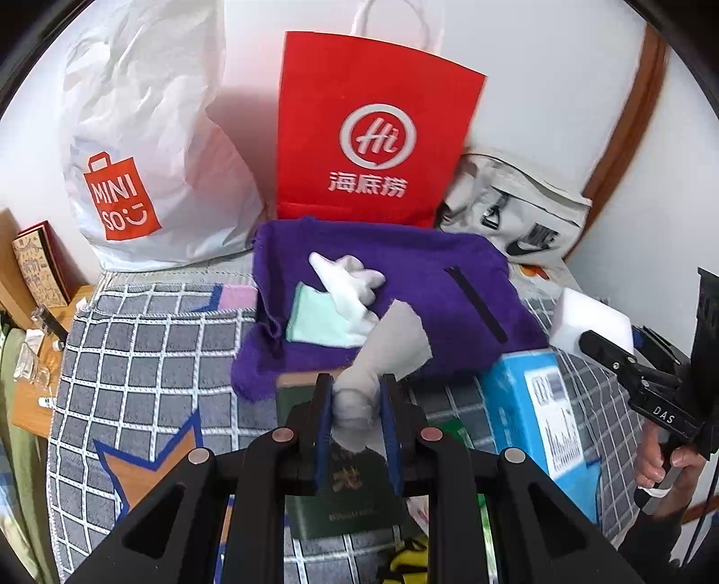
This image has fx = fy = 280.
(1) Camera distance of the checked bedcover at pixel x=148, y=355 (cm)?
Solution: About 22.9 centimeters.
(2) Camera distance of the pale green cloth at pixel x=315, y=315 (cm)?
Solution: About 28.1 centimeters.
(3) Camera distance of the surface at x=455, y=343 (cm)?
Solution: About 31.1 centimeters.
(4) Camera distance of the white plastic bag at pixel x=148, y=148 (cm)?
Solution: About 15.3 centimeters.
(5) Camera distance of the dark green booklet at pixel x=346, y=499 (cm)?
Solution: About 14.8 centimeters.
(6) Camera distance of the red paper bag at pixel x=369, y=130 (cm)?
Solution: About 26.2 centimeters.
